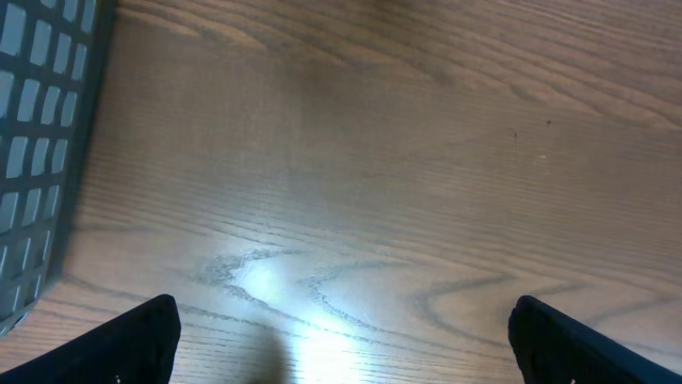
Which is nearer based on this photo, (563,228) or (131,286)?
(131,286)

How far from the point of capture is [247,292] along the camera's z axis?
334 mm

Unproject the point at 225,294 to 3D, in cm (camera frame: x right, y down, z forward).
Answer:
(-11.4, 9.8, 33.1)

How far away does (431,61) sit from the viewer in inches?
13.08

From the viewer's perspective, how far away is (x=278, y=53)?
0.32m

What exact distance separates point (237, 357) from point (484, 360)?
0.26 metres

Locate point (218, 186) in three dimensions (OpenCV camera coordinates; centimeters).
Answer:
(-11.6, -0.6, 32.2)

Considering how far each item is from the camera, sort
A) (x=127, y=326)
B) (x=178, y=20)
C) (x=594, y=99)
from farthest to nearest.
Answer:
(x=594, y=99) → (x=178, y=20) → (x=127, y=326)

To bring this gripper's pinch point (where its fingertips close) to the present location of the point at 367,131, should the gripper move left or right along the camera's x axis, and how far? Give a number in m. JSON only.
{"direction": "right", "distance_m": 0.023}

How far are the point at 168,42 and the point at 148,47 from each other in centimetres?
1.8

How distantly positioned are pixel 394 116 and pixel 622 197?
0.865 ft

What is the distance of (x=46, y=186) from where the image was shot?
0.25 metres

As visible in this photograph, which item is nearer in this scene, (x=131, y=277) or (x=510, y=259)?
(x=131, y=277)

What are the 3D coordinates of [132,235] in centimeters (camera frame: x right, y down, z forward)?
(-19.5, 3.9, 31.8)

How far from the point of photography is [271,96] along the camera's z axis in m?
0.32

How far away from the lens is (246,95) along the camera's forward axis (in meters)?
0.32

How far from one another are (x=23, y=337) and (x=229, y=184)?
0.770 ft

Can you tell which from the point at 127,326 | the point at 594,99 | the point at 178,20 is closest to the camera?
the point at 127,326

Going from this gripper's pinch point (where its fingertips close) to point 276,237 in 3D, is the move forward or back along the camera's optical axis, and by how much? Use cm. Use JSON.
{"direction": "forward", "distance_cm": 23.7}

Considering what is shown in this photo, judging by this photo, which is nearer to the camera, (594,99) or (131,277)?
(131,277)

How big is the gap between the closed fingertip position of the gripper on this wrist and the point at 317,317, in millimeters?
265

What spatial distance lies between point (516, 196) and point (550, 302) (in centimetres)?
12.3

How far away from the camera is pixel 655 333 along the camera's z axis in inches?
15.12

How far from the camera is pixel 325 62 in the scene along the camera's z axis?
32.2 centimetres

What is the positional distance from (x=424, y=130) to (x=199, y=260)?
249mm

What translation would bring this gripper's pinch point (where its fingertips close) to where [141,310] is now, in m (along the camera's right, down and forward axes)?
(-0.047, -0.006, -0.014)

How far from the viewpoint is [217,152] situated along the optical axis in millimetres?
319
